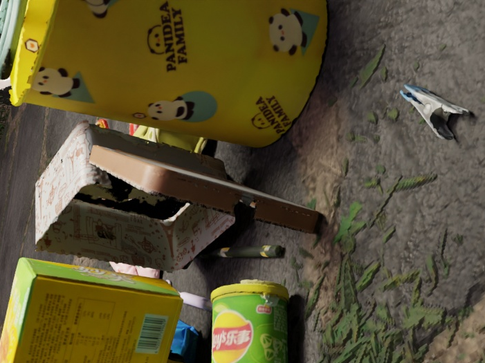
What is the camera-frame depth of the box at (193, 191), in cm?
61.4
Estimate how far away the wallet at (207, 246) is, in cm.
76.6
